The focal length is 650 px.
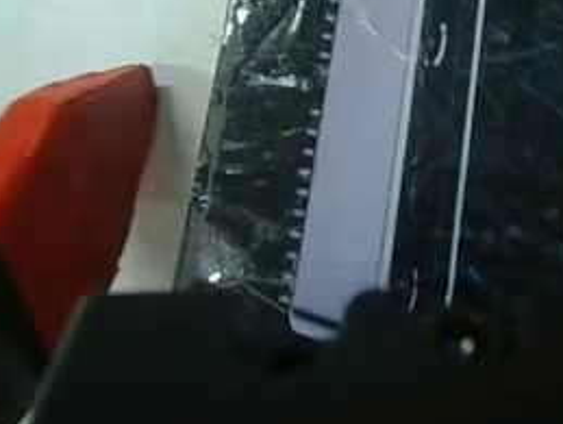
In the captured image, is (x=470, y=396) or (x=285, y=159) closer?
(x=470, y=396)

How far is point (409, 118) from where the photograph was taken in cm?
9.7

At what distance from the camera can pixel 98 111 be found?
10.6cm

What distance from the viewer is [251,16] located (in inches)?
4.18

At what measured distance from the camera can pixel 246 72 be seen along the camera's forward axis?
105 millimetres

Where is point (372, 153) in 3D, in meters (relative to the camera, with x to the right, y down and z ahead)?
(0.014, -0.009, 0.098)

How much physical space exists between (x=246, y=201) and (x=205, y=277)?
0.042 ft

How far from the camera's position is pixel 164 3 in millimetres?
131

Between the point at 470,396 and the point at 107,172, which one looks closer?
the point at 470,396

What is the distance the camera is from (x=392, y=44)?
99mm

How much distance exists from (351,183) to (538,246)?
2.9 cm

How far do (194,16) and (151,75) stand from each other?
1.5 centimetres

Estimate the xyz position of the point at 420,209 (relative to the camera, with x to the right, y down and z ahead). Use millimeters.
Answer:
(21, 0, 96)

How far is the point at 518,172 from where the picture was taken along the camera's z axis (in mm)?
94

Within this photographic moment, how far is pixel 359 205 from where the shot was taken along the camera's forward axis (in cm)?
9.8

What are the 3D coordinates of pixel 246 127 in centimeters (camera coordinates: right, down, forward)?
(-0.5, -1.3, 10.4)

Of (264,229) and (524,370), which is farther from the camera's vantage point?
(264,229)

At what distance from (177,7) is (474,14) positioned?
6.1cm

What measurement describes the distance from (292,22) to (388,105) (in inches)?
0.83

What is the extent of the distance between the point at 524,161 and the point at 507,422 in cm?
5.4

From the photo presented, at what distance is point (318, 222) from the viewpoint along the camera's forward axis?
0.10 m
